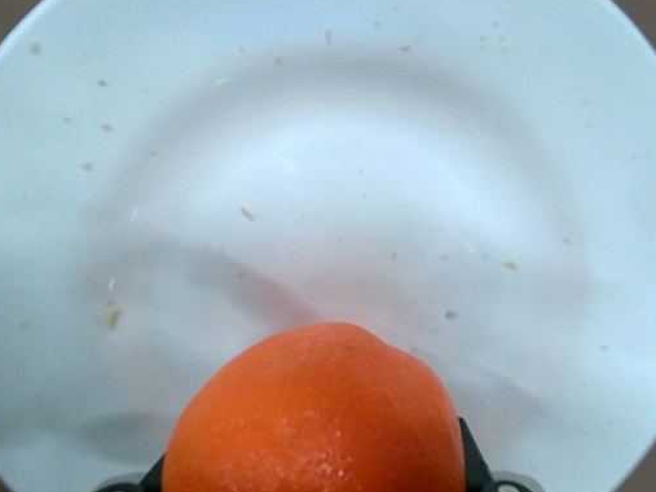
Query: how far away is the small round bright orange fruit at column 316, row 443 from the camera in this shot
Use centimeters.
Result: 10.1
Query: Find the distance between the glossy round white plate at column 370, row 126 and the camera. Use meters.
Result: 0.149
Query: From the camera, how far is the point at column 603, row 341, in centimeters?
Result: 15.5
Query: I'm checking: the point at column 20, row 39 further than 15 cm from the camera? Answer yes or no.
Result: no
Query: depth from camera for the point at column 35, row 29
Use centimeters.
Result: 11.6
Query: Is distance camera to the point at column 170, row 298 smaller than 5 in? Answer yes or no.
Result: no
